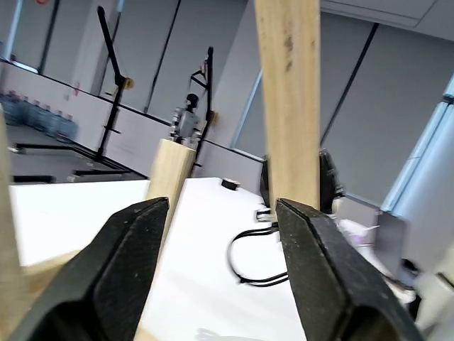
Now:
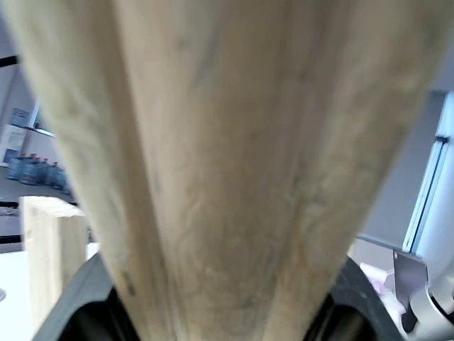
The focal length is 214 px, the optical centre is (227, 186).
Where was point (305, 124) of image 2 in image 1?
out of view
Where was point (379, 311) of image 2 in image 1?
on the gripper
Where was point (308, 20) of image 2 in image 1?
out of view
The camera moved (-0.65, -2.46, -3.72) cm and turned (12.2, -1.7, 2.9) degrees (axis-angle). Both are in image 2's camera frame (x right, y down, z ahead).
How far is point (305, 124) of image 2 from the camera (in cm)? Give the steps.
Same point in image 1: out of view, so can't triangulate
Depth: about 3.9 cm
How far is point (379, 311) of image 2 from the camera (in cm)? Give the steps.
Same point in image 1: it moves with the camera, so can't triangulate
Depth: about 4.9 cm
